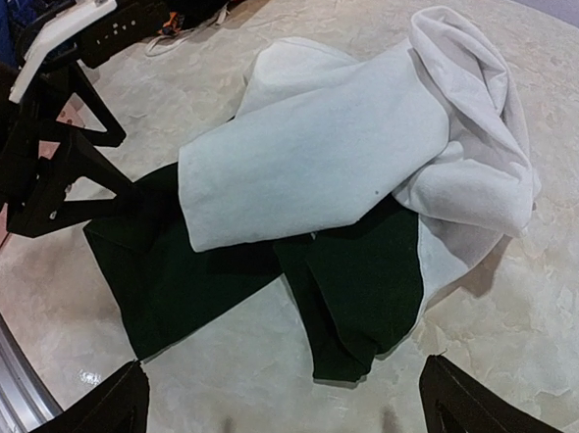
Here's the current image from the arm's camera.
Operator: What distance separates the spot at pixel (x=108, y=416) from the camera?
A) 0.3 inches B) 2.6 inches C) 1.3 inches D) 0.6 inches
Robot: B)
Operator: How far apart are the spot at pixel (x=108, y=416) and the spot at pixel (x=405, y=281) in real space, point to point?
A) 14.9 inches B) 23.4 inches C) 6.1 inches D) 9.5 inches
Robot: C)
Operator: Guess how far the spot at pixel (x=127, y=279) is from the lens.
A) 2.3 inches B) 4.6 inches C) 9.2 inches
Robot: C)
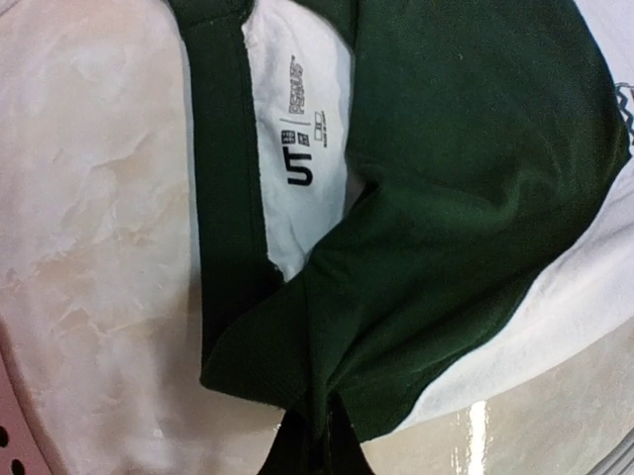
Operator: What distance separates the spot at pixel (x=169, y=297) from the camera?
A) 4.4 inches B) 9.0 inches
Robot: A)
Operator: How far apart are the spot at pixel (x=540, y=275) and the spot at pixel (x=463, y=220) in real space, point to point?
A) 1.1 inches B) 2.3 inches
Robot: B)
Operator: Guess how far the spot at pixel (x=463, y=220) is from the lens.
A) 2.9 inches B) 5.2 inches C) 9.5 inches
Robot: B)
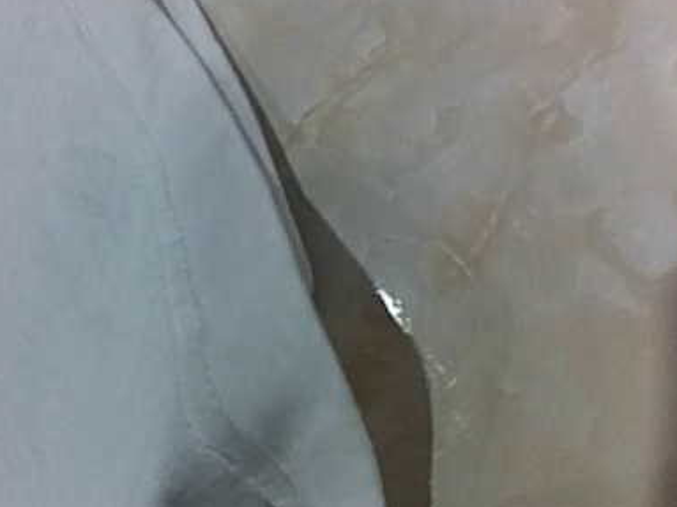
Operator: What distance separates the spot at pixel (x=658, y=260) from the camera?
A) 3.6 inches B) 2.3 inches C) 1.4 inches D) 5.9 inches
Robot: A)
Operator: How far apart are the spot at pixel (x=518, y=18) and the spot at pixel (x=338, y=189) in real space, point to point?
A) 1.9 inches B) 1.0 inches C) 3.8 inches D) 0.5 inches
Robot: A)
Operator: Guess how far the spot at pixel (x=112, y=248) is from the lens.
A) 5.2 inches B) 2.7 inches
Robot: A)
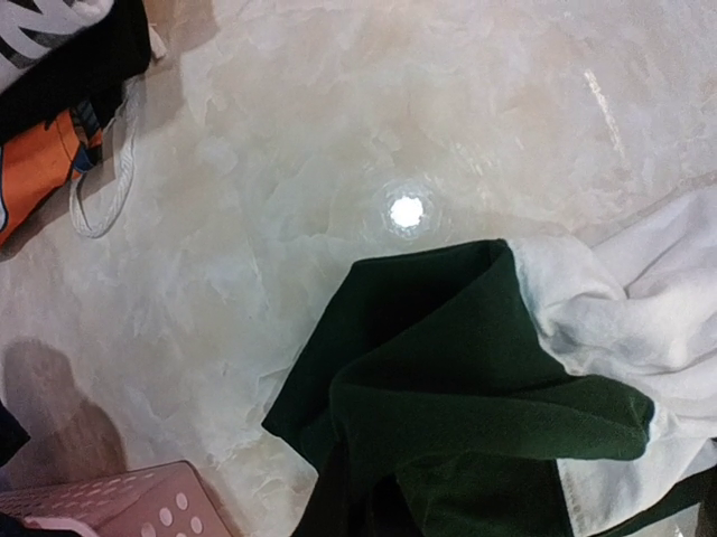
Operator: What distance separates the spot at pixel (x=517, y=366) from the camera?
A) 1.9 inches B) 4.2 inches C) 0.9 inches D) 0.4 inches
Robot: B)
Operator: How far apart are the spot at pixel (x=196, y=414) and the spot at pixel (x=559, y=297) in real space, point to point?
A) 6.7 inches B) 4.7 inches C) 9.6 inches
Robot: A)
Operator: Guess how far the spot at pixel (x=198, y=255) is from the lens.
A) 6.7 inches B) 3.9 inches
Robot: A)
